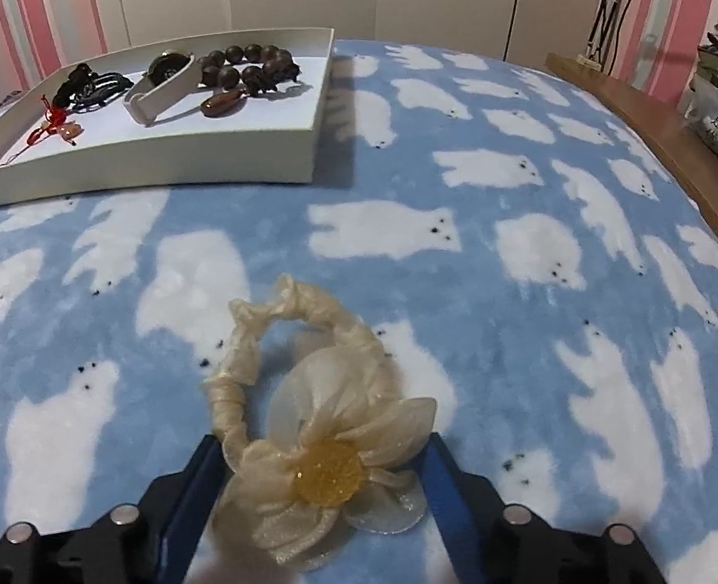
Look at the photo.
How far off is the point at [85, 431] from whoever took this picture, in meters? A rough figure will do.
0.11m
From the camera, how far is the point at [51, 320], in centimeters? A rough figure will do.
14cm
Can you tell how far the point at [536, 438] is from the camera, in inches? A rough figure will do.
5in
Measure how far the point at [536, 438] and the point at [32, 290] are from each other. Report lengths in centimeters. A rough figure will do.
24cm
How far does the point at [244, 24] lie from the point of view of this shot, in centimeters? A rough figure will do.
87cm
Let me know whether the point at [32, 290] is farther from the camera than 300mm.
no
